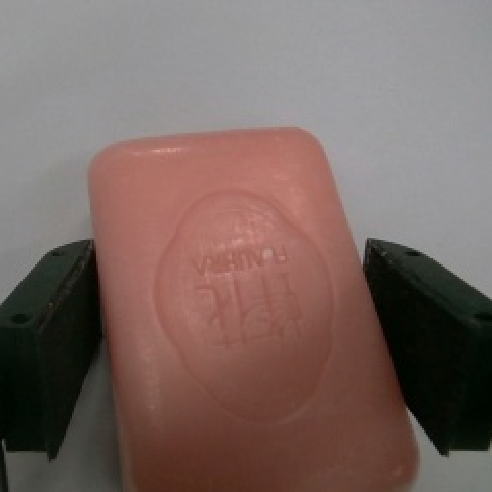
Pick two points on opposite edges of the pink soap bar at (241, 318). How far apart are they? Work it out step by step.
True size ≈ 4.6 cm
Edge pixels: (106, 334), (369, 303)
Size in the image = √((369 - 106)² + (334 - 303)²) = 265 px
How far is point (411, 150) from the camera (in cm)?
13.2
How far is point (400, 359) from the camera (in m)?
0.079
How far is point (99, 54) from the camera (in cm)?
13.4
